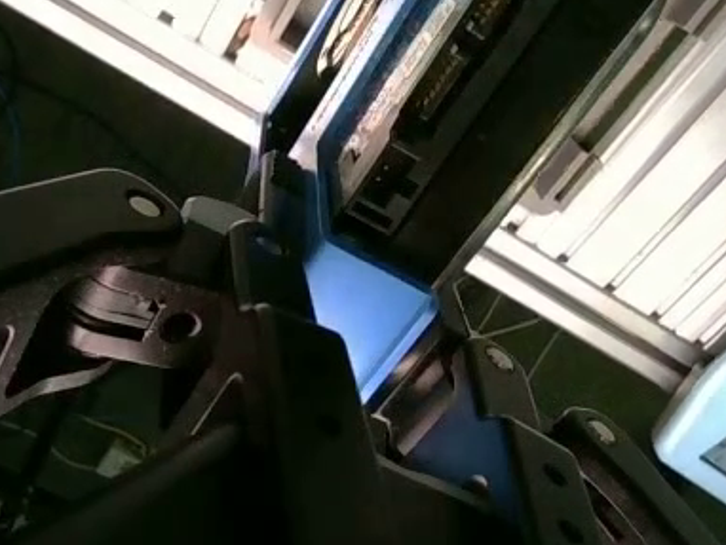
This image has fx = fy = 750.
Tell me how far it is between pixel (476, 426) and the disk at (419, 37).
Approx. 68 millimeters

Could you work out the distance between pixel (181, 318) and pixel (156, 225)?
Approx. 14 millimeters

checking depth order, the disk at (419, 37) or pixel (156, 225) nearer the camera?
Pixel (156, 225)

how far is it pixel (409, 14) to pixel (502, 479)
Approx. 86 millimeters

